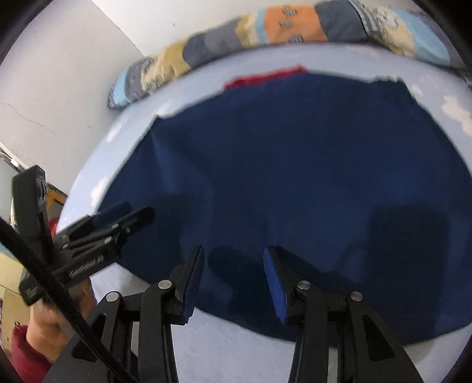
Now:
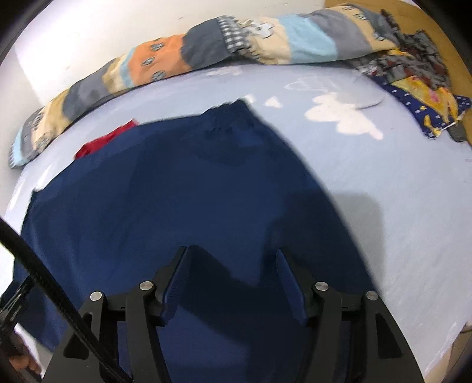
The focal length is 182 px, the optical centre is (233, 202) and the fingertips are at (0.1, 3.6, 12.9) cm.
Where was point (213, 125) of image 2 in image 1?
[382, 92]
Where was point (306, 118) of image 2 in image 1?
[443, 112]
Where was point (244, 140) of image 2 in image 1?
[409, 114]
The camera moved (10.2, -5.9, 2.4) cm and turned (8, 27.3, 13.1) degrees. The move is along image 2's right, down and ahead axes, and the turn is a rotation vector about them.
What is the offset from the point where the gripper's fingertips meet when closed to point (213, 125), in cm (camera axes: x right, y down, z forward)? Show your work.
Match in image 1: (382, 92)
Lens distortion: too large to triangulate
Depth by eye ≈ 21.1 cm
Right of the camera ≈ -2.5 cm
Down from the camera ≈ -9.7 cm
From the fingertips = (right, down, depth) - fingertips = (-2.5, -9.7, 21.1) - (0.1, 3.6, 12.9) = (-2.6, -13.3, 8.2) cm
Between the fingers? no
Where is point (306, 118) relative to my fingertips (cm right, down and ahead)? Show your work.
Match in image 1: (443, 112)
Lens distortion: too large to triangulate
Depth by eye ≈ 22.8 cm
Right of the camera ≈ 10.5 cm
Down from the camera ≈ -12.2 cm
From the fingertips = (right, down, depth) - fingertips = (10.5, -12.2, 22.8) - (0.1, 3.6, 12.9) = (10.4, -15.8, 9.9) cm
Between the fingers? no
